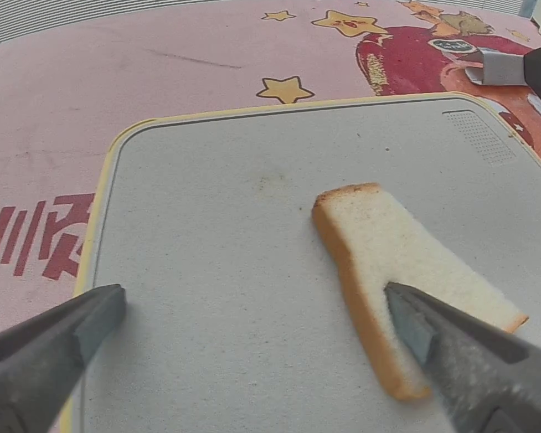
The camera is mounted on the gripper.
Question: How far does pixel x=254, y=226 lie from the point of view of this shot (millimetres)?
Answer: From where the picture was taken, pixel x=254, y=226 is about 117 millimetres away.

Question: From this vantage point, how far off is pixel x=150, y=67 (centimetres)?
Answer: In camera coordinates, pixel x=150, y=67 has a depth of 20.6 centimetres.

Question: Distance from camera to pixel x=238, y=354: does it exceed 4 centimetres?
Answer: yep

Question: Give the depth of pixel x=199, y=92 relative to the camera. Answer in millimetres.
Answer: The range from the camera to pixel x=199, y=92 is 182 millimetres.

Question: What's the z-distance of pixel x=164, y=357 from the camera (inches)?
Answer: Pixel x=164, y=357 appears at a camera distance of 3.4 inches.

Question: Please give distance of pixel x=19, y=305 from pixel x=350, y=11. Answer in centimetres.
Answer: The Euclidean distance from pixel x=19, y=305 to pixel x=350, y=11 measures 42.3 centimetres.

